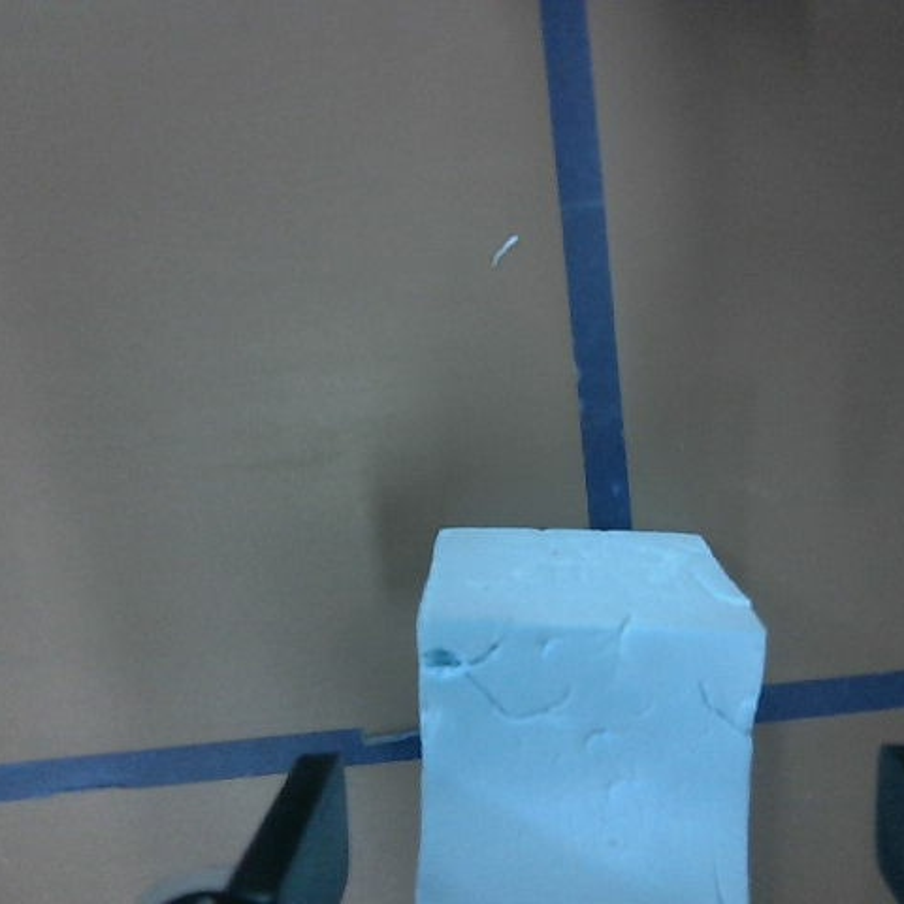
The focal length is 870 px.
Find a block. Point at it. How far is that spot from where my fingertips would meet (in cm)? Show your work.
Where the fingertips would meet: pixel (605, 768), depth ≈ 16.0 cm
Block: pixel (594, 658), depth ≈ 14.6 cm
Forward = object depth − fingertip depth = 14.6 − 16.0 = -1.4 cm
Right of the fingertips ≈ -0.3 cm
Down from the fingertips ≈ -2.4 cm
Total distance = √(forward² + right² + down²) = √((-1.4)² + (-0.3)² + (-2.4)²) = 2.8 cm
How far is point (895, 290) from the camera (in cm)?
19.6
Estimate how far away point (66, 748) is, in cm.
21.1
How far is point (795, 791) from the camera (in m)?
0.218
